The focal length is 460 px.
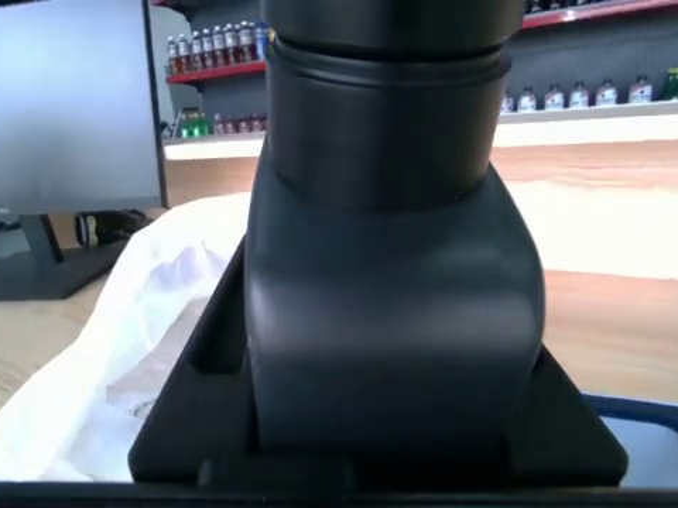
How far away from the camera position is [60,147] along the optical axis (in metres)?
0.646

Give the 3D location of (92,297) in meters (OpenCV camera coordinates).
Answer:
(-0.335, 0.059, 0.615)

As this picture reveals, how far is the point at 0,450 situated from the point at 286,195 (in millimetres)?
332

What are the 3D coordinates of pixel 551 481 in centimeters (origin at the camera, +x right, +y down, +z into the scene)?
(3.0, 3.2, 6.7)

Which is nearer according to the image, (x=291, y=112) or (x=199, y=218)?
(x=291, y=112)

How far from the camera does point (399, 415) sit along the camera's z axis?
6.5 cm

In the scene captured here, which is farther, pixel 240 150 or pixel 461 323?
pixel 240 150

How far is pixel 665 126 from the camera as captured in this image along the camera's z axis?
0.360 m

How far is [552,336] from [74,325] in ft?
1.700

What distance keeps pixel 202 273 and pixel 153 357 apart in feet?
0.335

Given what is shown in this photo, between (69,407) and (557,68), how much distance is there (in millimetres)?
1963

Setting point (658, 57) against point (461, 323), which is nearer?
point (461, 323)

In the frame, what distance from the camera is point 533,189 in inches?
20.80

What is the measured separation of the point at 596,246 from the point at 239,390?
0.540 m

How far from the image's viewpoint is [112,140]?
627 mm

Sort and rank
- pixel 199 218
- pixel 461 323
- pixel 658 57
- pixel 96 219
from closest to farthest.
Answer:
1. pixel 461 323
2. pixel 199 218
3. pixel 96 219
4. pixel 658 57

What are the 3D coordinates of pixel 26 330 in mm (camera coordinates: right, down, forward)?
(-371, 92, 532)

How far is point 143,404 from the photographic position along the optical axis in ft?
1.210

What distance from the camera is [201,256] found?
1.572 ft

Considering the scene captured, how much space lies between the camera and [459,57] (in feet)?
0.187

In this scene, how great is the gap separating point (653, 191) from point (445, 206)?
514mm

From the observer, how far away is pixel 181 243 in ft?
1.525

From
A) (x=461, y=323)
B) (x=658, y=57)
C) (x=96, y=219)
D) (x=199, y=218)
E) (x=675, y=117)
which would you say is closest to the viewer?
(x=461, y=323)
